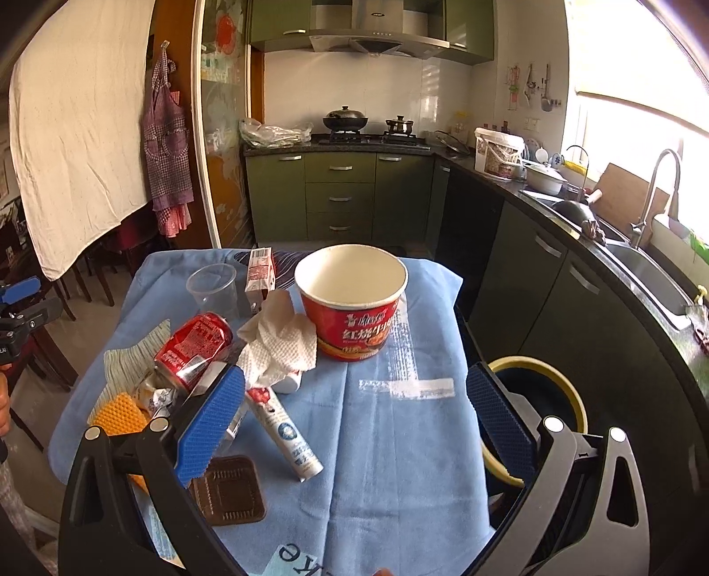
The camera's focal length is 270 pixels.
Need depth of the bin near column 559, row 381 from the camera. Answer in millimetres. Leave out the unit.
350
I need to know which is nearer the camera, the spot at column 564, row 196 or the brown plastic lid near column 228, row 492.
brown plastic lid near column 228, row 492
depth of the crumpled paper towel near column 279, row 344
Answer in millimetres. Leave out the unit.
285
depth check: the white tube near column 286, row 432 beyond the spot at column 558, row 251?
no
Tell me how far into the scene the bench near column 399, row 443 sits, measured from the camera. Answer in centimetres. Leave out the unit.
25.2
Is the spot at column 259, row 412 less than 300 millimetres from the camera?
yes
